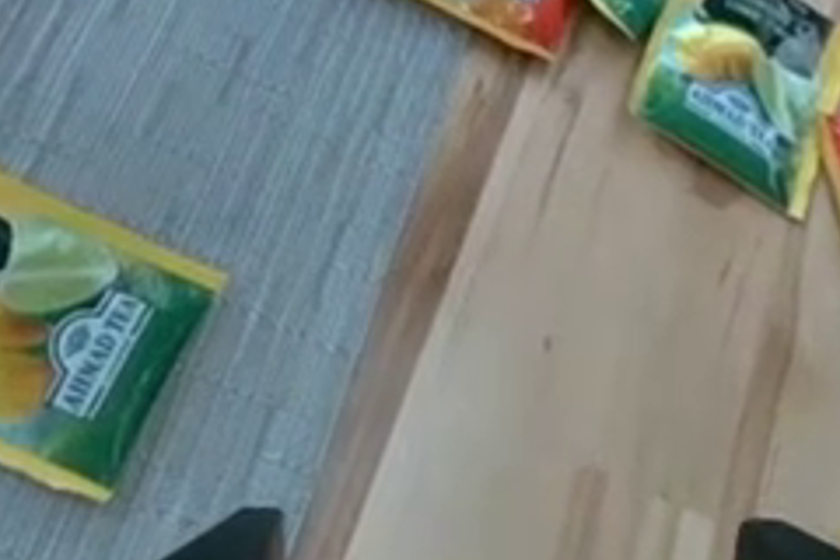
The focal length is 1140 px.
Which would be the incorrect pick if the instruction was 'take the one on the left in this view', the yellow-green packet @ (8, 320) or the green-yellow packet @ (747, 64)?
The green-yellow packet
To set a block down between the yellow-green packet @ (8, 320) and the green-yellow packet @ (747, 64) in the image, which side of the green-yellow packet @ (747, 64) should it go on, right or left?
Left
